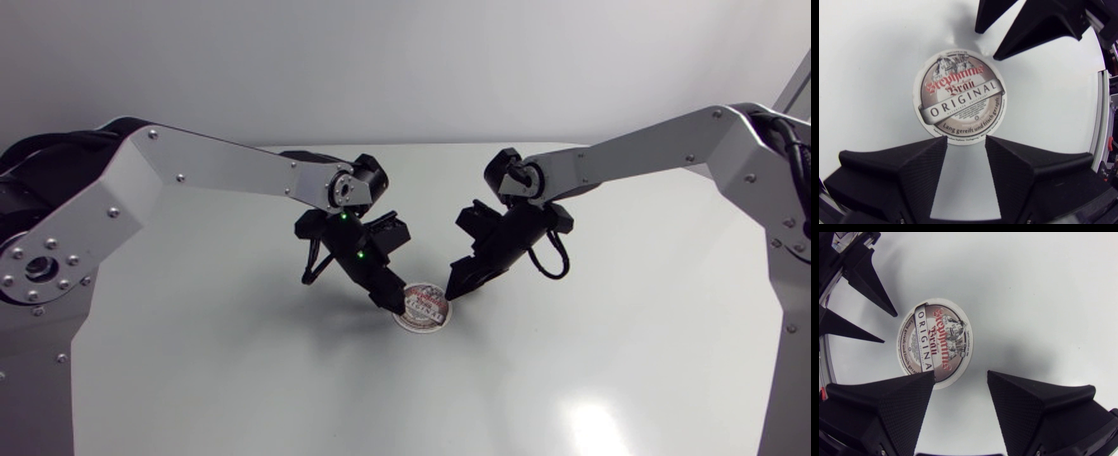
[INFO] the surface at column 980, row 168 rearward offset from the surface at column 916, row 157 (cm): 8.9
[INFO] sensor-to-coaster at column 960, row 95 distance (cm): 14.1
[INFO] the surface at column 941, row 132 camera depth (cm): 13.2
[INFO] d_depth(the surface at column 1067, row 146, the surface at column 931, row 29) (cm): 6.2
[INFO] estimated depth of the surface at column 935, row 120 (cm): 13.1
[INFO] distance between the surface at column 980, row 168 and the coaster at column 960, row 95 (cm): 7.9
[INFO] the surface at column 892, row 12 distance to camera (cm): 12.0
